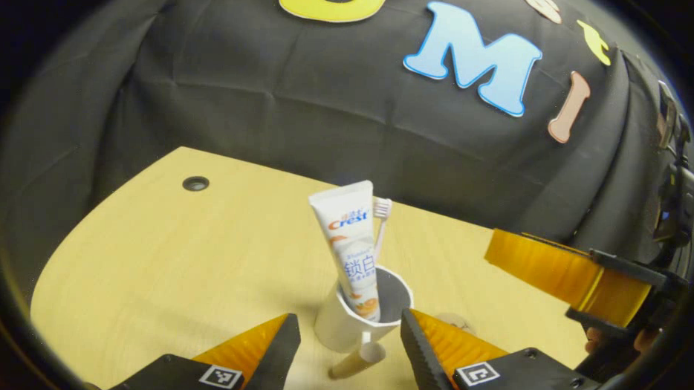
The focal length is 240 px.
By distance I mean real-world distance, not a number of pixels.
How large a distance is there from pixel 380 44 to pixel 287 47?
24.1cm

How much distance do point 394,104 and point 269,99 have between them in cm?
32.8

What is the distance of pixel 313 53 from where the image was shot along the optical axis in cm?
50.1

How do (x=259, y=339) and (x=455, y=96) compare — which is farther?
(x=455, y=96)

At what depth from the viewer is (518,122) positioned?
1.866 feet

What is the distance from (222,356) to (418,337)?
0.329ft

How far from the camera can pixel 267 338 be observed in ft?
0.326

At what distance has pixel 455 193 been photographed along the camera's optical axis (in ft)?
2.253

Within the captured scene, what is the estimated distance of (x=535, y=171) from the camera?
0.597 meters

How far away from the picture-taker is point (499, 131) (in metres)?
0.587

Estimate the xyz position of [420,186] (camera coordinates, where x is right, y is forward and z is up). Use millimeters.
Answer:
(216, 673, 29)

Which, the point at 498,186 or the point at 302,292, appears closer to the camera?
the point at 302,292

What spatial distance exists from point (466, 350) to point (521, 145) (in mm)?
780

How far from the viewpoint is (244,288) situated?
0.257 metres

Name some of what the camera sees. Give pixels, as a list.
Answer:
- cup [354,317]

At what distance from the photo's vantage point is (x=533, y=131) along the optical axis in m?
0.564

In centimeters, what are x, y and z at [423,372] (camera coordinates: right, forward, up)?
(3.6, 7.4, -9.1)
